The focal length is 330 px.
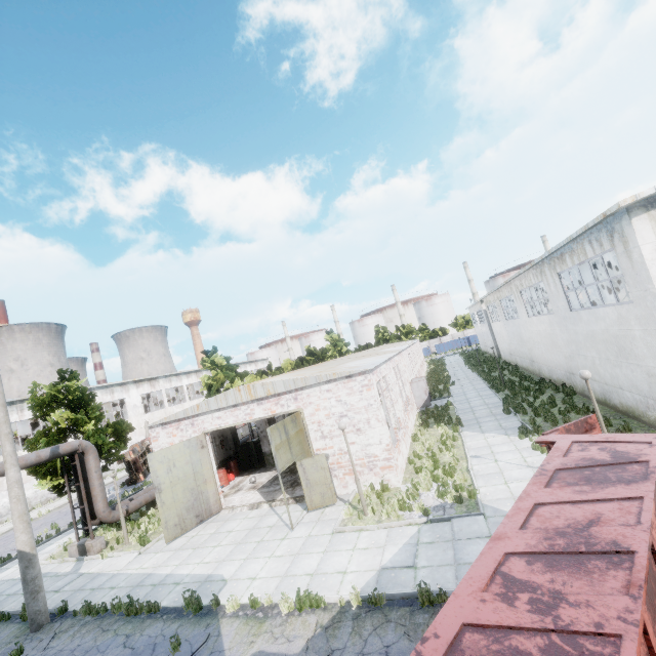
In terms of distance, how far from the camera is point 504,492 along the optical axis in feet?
36.2

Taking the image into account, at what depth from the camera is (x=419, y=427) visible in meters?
20.6

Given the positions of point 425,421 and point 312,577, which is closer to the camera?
point 312,577

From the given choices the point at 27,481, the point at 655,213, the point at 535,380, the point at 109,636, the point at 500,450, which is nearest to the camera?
the point at 109,636

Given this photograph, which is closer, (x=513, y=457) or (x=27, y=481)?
(x=513, y=457)

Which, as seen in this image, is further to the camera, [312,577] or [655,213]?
[655,213]

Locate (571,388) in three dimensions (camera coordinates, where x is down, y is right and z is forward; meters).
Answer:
(3.68, 14.68, 19.78)

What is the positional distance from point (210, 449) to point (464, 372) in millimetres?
31891

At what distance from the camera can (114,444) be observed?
1842 centimetres

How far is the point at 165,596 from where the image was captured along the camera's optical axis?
34.4 ft

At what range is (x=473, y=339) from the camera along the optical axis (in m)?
75.2

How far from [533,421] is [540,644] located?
16216 mm

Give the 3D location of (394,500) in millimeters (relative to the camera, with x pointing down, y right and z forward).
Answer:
(6191, 2370, 11758)

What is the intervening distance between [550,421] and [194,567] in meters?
16.5

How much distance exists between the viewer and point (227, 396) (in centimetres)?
1600

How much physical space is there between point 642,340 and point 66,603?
72.2ft

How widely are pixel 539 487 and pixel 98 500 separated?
63.6 feet

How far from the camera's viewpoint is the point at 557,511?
4348 millimetres

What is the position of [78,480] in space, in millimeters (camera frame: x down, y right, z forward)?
(7722, -12662, 16641)

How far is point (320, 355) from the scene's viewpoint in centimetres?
5803

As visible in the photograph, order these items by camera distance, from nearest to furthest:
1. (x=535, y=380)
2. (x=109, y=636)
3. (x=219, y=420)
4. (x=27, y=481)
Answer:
(x=109, y=636) → (x=219, y=420) → (x=535, y=380) → (x=27, y=481)

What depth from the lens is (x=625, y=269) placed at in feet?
37.1

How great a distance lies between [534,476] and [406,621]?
181 inches
